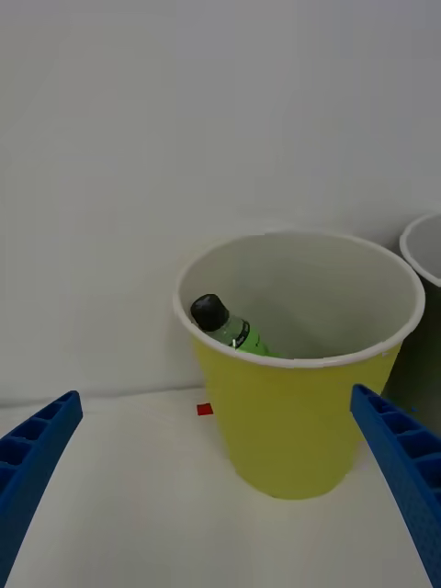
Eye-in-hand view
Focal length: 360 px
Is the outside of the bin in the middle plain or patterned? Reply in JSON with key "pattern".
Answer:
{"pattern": "plain"}
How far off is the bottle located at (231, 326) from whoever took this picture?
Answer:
About 0.325 meters
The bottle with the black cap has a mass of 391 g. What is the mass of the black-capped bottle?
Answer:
The black-capped bottle has a mass of 391 g.
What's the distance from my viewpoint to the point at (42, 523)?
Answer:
About 0.386 meters
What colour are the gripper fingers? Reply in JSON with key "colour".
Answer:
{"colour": "blue"}
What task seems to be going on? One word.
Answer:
Sorting
